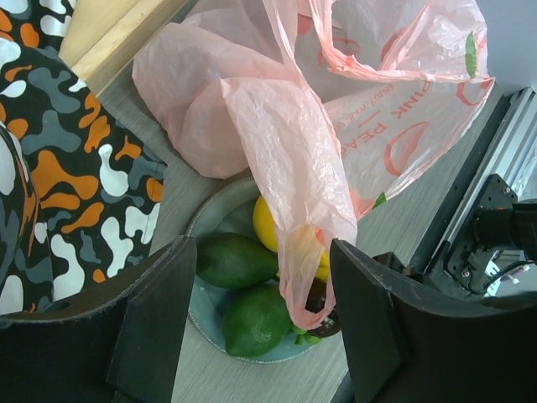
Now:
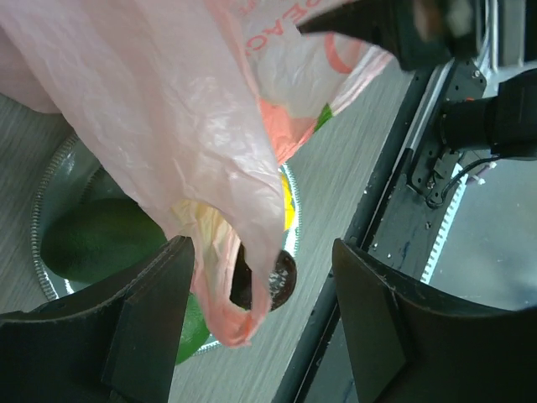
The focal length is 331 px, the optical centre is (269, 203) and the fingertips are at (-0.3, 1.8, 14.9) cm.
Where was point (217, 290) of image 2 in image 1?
[299, 299]
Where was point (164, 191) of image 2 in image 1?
[292, 220]
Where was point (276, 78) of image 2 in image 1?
[350, 174]
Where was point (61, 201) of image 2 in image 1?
[203, 230]
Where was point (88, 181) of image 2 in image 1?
[220, 221]
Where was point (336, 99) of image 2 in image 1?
[389, 190]
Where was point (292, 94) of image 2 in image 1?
[360, 184]
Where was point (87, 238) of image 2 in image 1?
[223, 251]
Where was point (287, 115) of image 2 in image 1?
[356, 196]
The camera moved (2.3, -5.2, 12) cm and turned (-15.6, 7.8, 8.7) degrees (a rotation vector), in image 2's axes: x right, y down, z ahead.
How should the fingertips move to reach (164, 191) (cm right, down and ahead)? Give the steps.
Match in image 1: (292, 220)
Lens distortion: small
Without the rotation = (292, 220) rotated by (15.6, -7.8, -8.7) degrees = (242, 129)
Disparity in x = 242 - 164 = 78 px
Pixels from centre = 242 - 269 = -27 px
Depth = (focal length × move right - pixels from centre × move ahead) / disparity = (331 × 2.3 - (-27) × 12) / 78 = (761.3 - (-324)) / 78 = 1085.3 / 78 = 13.9 cm
Right of the camera = (x - centre x) × depth / focal length = (164 - 269) × 13.9 / 331 = -4.4 cm
Down from the camera = (y - centre y) × depth / focal length = (191 - 203) × 13.9 / 331 = -0.5 cm
Offset = (right, down, depth) - fingertips = (-4.4, -0.5, 13.9) - (-0.3, 1.8, 14.9) = (-4.1, -2.3, -1.0) cm
Between the fingers? no
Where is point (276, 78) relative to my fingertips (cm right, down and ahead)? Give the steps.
Match in image 1: (350, 174)
Lens distortion: small
Without the rotation = (350, 174) rotated by (15.6, -7.8, -8.7) degrees = (295, 71)
Disparity in x = 295 - 276 = 19 px
Pixels from centre = 295 - 269 = 26 px
Depth = (focal length × move right - pixels from centre × move ahead) / disparity = (331 × 2.3 - 26 × 12) / 19 = (761.3 - 312) / 19 = 449.3 / 19 = 23.6 cm
Right of the camera = (x - centre x) × depth / focal length = (276 - 269) × 23.6 / 331 = 0.5 cm
Down from the camera = (y - centre y) × depth / focal length = (78 - 203) × 23.6 / 331 = -8.9 cm
Offset = (right, down, depth) - fingertips = (0.5, -8.9, 23.6) - (-0.3, 1.8, 14.9) = (0.8, -10.7, 8.7) cm
Between the fingers? no
